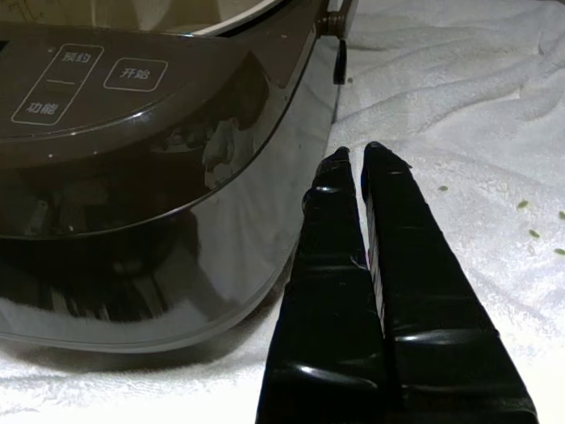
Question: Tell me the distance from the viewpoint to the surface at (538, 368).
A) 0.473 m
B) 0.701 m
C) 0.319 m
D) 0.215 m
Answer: C

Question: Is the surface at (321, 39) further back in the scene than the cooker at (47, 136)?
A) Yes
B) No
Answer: A

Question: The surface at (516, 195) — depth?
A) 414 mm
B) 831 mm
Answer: A

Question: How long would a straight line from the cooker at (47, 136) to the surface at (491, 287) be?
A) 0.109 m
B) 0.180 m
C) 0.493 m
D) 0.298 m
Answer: D

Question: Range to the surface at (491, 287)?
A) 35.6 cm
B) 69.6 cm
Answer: A

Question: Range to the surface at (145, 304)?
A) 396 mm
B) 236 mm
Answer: B

